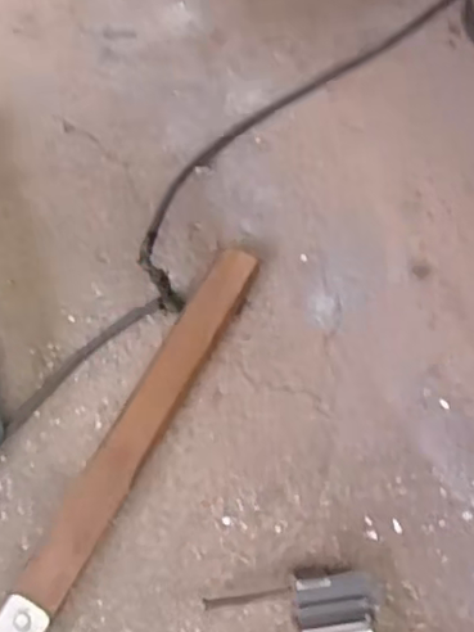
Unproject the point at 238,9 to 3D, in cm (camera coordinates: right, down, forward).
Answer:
(0.1, -21.8, 55.4)

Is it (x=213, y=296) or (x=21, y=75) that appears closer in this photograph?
(x=213, y=296)

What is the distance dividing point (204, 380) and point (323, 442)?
3.04 inches

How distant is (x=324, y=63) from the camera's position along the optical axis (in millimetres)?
546

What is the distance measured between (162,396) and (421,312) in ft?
0.554

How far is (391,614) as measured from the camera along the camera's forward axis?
1.486 ft

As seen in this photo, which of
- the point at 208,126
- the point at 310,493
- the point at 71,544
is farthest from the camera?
the point at 208,126

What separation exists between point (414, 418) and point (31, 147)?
29.9cm

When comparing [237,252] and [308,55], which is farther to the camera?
[308,55]

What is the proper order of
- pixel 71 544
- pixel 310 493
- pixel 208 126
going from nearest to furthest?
pixel 71 544, pixel 310 493, pixel 208 126

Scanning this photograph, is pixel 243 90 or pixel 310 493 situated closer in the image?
pixel 310 493

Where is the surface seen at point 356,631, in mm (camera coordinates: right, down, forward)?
(60, 161, 426)

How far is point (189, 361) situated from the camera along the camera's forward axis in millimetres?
468

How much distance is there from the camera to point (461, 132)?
53.8cm

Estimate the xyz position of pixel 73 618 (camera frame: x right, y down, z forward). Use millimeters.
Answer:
(-90, 164, 436)

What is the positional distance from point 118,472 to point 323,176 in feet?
0.754

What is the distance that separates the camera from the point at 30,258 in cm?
49.3

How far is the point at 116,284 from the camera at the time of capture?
0.490 m

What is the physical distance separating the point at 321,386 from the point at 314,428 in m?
0.026

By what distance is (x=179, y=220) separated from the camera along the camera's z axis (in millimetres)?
500

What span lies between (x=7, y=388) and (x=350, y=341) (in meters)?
0.209

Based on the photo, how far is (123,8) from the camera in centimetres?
55.1

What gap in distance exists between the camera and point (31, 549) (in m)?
0.443
